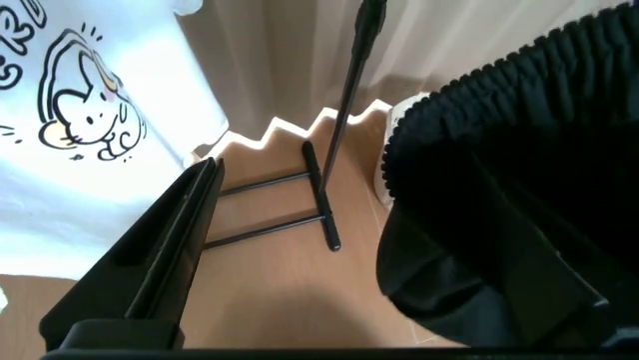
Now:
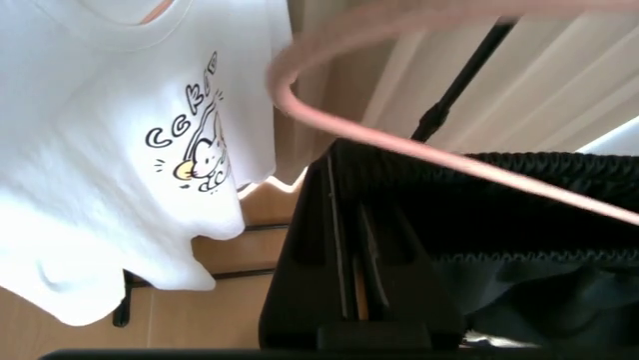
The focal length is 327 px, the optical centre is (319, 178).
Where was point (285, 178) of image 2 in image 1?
[248, 133]
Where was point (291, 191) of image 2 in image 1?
[261, 147]
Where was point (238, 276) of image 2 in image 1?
[216, 245]
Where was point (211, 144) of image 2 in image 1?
[86, 97]
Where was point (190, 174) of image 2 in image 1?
[69, 140]
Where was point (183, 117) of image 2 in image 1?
[1, 60]
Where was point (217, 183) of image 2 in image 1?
[126, 148]
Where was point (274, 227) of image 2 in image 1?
[247, 188]
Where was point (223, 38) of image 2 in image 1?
out of view
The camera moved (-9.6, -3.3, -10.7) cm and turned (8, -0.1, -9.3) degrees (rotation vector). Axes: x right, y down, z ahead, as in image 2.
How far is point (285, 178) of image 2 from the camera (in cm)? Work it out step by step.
Same point in image 1: (248, 133)
Lens distortion: small
With the camera's turn undone = (248, 133) rotated by (-8, 0.1, 9.3) degrees = (254, 168)
Disparity in x = 254 − 285 = -31 px
Pixels from centre = 254 − 319 = -65 px
Depth = (focal length × move right − pixels from centre × move ahead) / disparity = (327 × (-9.6) − (-65) × (-10.7)) / (-31) = (-3139.2 − 695.5) / (-31) = -3834.7 / (-31) = 123.7 cm
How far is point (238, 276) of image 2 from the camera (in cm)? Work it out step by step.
Same point in image 1: (216, 245)
Lens distortion: small
With the camera's turn undone = (216, 245) rotated by (-8, 0.1, 9.3) degrees = (199, 276)
Disparity in x = 199 − 238 = -39 px
Pixels from centre = 199 − 319 = -120 px
Depth = (focal length × move right − pixels from centre × move ahead) / disparity = (327 × (-9.6) − (-120) × (-10.7)) / (-39) = (-3139.2 − 1284) / (-39) = -4423.2 / (-39) = 113.4 cm
